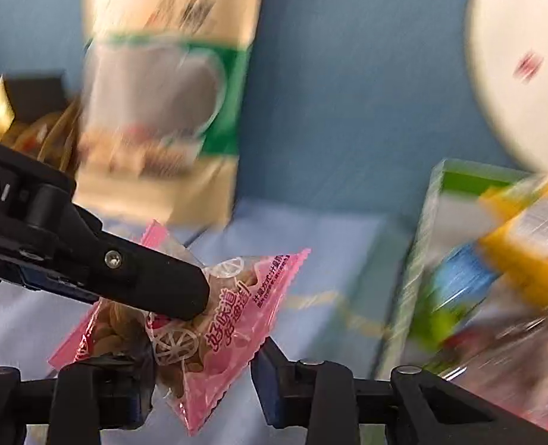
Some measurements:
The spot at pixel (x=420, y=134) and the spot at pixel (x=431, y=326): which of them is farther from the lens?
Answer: spot at pixel (x=420, y=134)
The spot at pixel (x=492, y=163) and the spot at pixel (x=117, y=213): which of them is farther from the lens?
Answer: spot at pixel (x=117, y=213)
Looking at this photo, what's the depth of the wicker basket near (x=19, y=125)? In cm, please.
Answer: 32.4
